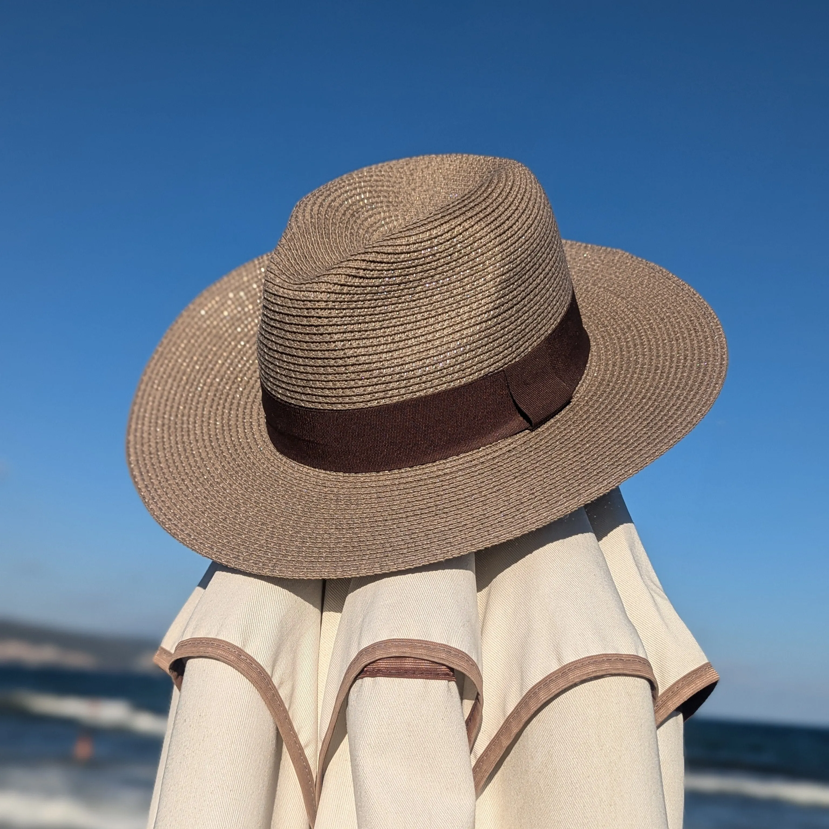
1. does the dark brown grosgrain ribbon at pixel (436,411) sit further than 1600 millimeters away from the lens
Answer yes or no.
no
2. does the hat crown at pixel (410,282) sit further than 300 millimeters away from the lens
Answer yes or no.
yes
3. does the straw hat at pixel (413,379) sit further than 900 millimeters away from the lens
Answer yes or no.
no
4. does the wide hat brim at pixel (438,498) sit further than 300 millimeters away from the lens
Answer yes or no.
yes
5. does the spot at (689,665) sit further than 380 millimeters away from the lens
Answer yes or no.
yes
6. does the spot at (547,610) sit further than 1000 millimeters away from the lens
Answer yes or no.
no
